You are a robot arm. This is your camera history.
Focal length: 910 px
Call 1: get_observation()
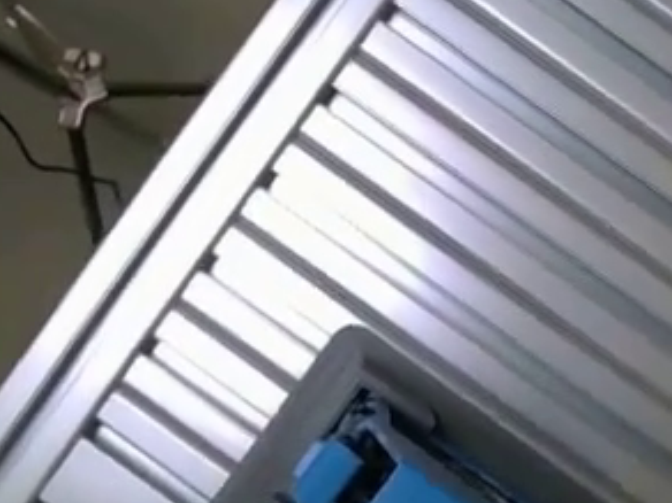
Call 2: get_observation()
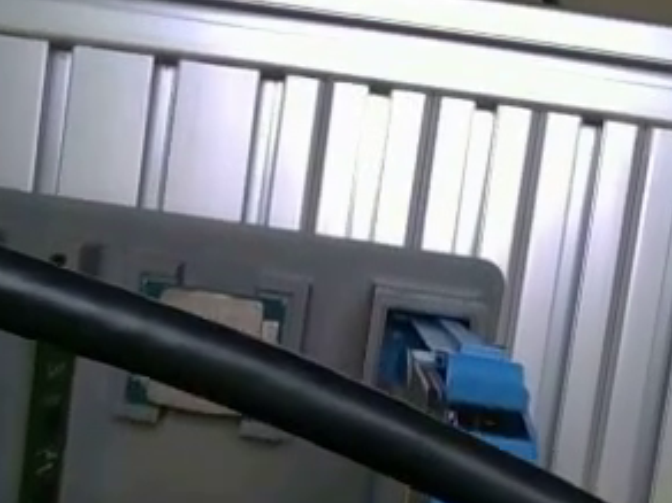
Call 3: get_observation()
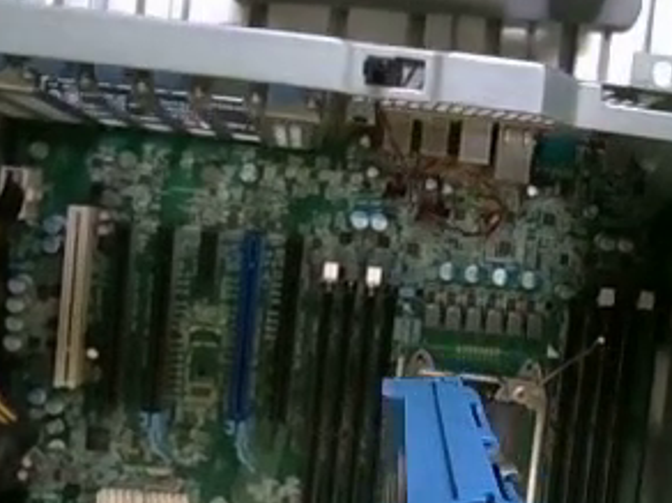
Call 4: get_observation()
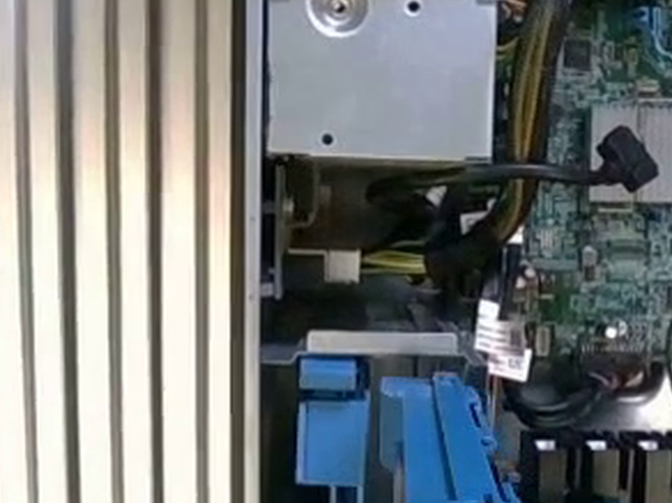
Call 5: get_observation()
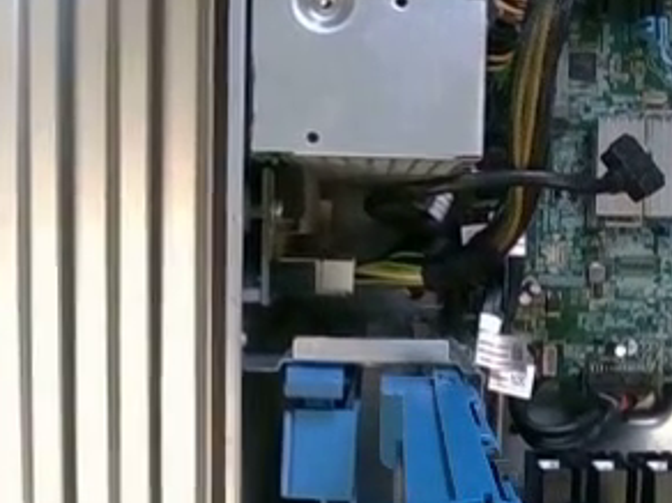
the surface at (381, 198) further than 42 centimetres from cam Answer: Nope
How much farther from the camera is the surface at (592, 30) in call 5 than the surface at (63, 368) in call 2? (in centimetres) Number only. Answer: 6.5
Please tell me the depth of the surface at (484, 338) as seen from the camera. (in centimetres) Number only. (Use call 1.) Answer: 34.6
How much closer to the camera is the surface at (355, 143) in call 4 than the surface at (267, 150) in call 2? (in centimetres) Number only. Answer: 8.5
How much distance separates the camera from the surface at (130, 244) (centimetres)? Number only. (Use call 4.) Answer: 42.8
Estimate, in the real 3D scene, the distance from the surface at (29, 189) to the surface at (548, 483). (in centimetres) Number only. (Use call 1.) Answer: 105.6
